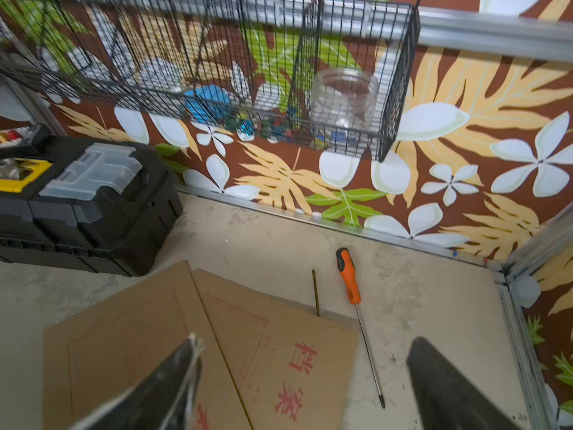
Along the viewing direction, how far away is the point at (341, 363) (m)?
0.370 metres
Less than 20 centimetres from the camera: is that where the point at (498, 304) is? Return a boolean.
False
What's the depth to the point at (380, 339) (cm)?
41.7 centimetres
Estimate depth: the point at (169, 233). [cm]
57.5 centimetres
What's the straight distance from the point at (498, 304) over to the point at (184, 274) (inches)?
24.9 inches
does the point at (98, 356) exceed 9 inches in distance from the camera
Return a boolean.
True
